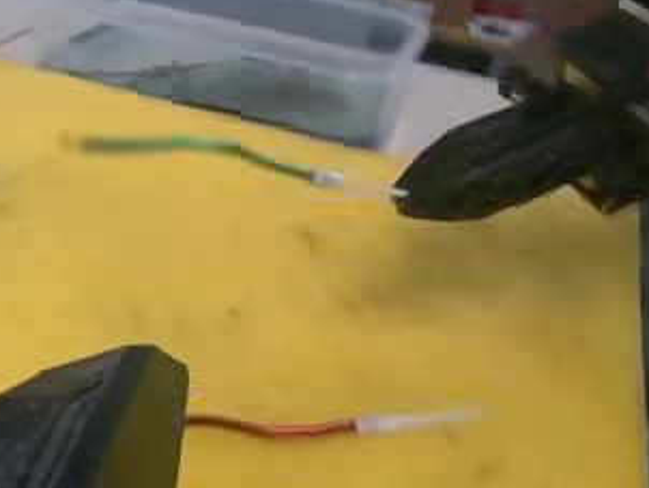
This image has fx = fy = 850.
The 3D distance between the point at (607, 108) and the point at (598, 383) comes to 3.6 inches.
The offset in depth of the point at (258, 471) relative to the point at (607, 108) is -2.0 inches.
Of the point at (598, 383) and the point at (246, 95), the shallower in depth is the point at (598, 383).
